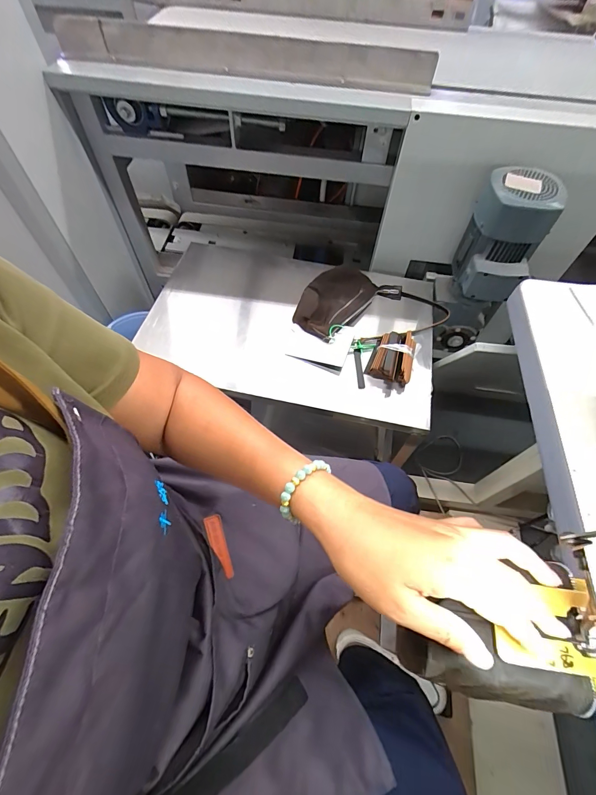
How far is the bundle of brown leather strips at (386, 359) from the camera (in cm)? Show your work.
Endpoints: (408, 331), (389, 382)
Actual span ~ 12.4 cm
Span in the image = sqrt((408 - 389)**2 + (382 - 331)**2) = 54 px
Focal length ~ 360 px
Distance = focal length * actual span / span in the image = 360 * 12.4 / 54 = 82.7 cm
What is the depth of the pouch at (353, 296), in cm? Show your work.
Endpoints: (316, 276), (440, 325)
Actual span ~ 33.5 cm
Span in the image = sqrt((440 - 316)**2 + (325 - 276)**2) = 133 px
Distance = focal length * actual span / span in the image = 360 * 33.5 / 133 = 90.7 cm
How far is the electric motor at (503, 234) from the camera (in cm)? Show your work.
Endpoints: (538, 168), (468, 299)
Actual span ~ 32.9 cm
Span in the image = sqrt((538 - 468)**2 + (299 - 168)**2) = 149 px
Distance = focal length * actual span / span in the image = 360 * 32.9 / 149 = 79.5 cm
